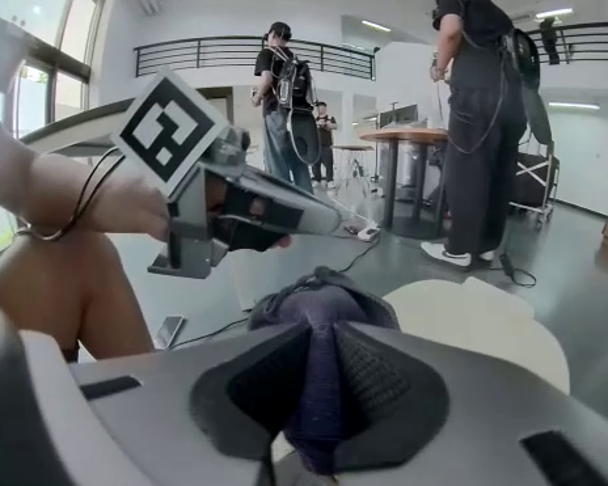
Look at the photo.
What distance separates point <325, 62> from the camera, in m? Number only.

3.9

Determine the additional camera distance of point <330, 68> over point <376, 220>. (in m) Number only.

2.3

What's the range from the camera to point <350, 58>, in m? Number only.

3.9

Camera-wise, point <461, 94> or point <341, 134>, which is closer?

point <461, 94>

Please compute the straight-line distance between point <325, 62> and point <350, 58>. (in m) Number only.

0.8

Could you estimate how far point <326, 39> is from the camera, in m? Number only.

3.7

